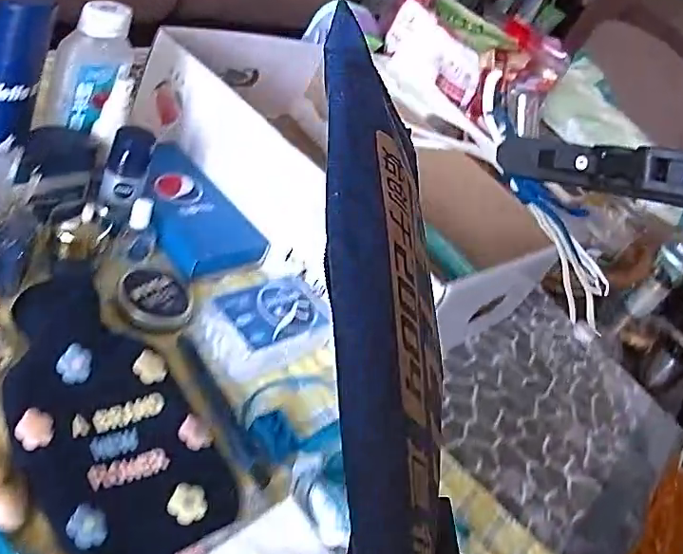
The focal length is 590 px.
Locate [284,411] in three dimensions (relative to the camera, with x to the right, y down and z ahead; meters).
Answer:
(-0.040, 0.091, 0.394)

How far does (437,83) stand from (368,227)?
0.84 meters

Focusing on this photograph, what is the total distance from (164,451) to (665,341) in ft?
2.19

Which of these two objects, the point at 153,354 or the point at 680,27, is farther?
the point at 680,27

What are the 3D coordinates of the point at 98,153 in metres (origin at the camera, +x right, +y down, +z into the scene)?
(-0.192, -0.103, 0.430)

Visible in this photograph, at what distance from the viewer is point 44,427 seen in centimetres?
28.1

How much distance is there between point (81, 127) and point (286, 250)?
20.2 centimetres

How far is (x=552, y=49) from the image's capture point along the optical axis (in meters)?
0.92

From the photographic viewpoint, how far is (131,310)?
379 mm

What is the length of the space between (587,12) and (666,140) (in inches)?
26.42

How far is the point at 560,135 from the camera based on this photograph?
163.1cm

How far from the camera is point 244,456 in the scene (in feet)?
1.12

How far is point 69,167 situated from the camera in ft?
1.31

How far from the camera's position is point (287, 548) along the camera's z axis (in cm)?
28.7

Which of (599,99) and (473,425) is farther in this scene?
(599,99)

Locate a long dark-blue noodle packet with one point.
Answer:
(380, 288)

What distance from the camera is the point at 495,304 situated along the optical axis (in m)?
0.52

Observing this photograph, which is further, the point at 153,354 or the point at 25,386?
the point at 153,354
